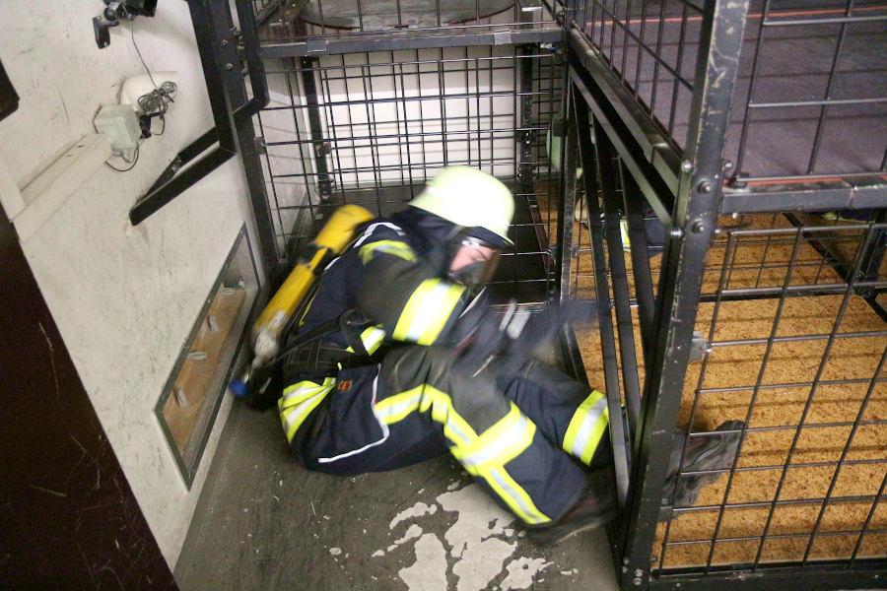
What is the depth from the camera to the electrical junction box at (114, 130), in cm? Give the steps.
Opposite edges: (126, 105), (126, 162)
True size across the view ≈ 12.5 cm
Size in pixels = 162 - 105 = 57 px
Focal length ≈ 680 px
Depth = focal length × true size / size in pixels = 680 × 12.5 / 57 = 149.1 cm
